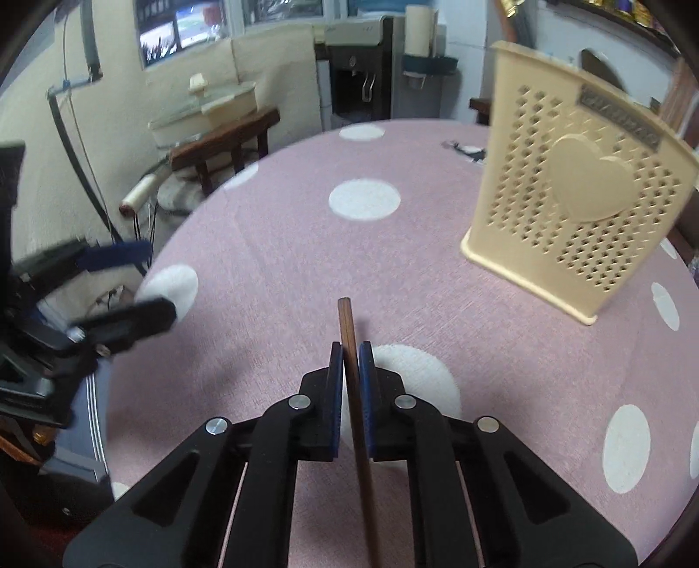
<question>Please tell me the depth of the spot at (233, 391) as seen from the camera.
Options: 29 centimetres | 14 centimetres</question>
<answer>14 centimetres</answer>
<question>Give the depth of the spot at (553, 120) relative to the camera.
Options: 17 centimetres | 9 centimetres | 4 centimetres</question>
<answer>9 centimetres</answer>
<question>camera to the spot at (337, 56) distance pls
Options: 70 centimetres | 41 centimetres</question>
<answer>70 centimetres</answer>
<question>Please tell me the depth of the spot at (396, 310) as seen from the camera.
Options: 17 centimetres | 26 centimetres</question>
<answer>17 centimetres</answer>
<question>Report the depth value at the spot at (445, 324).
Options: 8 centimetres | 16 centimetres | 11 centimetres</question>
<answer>16 centimetres</answer>
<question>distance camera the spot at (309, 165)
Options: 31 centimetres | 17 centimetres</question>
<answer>31 centimetres</answer>
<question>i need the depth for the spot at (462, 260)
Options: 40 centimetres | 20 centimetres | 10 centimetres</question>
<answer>20 centimetres</answer>
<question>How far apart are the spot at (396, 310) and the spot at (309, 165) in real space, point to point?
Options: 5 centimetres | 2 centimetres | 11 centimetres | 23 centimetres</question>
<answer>23 centimetres</answer>
